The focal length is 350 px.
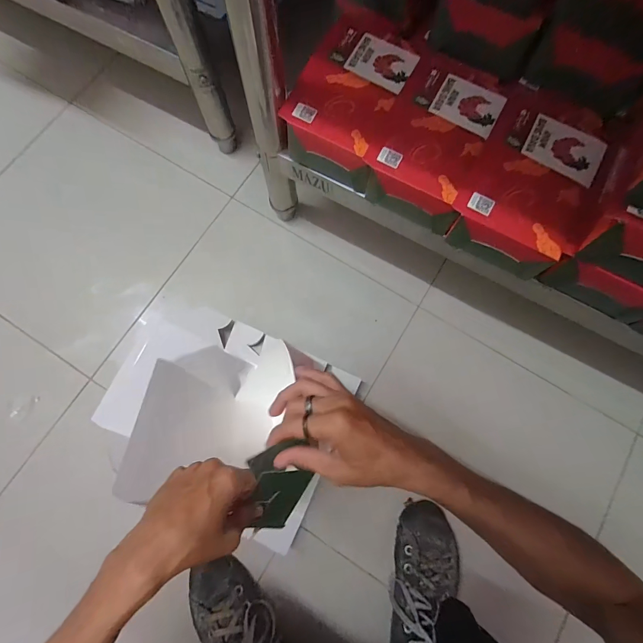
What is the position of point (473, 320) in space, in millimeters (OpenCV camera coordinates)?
(264, -3, 602)

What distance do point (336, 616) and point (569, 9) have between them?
0.78 m

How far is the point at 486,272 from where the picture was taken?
45.2 centimetres

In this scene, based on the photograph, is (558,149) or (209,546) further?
(558,149)

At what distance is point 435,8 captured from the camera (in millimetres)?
406

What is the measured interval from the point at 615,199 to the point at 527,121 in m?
0.15

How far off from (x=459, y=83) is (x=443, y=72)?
0.02 m

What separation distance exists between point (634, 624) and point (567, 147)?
1.434 feet

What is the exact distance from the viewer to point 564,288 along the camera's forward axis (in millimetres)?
406

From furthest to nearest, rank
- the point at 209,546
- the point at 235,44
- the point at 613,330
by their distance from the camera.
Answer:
the point at 613,330 → the point at 235,44 → the point at 209,546

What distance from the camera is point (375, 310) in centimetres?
66.0

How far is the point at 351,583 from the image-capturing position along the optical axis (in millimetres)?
490

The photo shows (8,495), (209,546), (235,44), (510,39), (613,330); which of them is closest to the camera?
(209,546)

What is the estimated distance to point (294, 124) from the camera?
1.301ft

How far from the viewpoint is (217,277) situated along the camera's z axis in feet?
2.16

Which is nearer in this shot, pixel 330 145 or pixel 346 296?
pixel 330 145

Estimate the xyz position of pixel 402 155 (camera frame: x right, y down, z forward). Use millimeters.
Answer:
(90, -185, 386)

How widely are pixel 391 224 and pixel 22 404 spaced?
0.65 metres

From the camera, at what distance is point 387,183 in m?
0.40

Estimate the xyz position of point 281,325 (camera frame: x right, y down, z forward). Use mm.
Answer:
(-79, 9, 687)

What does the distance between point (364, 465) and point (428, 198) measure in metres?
0.29

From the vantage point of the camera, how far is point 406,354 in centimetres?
58.9

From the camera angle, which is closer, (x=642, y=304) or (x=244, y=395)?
(x=642, y=304)
